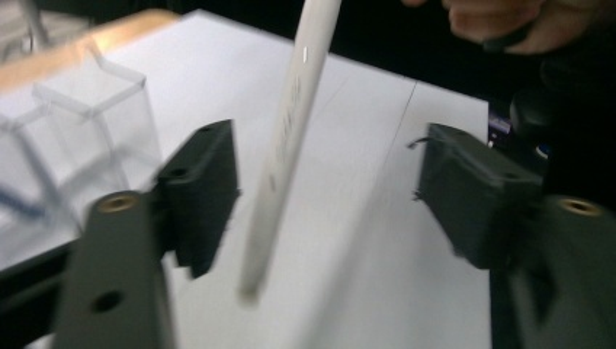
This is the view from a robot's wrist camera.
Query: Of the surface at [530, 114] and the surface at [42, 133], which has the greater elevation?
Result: the surface at [42, 133]
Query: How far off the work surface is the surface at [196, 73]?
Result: 0 mm
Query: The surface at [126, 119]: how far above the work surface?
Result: 70 mm
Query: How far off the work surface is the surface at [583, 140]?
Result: 53 mm
